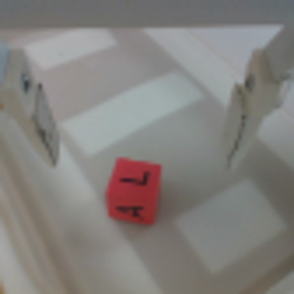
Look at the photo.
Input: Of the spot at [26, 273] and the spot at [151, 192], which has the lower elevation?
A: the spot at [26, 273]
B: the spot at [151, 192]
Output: B
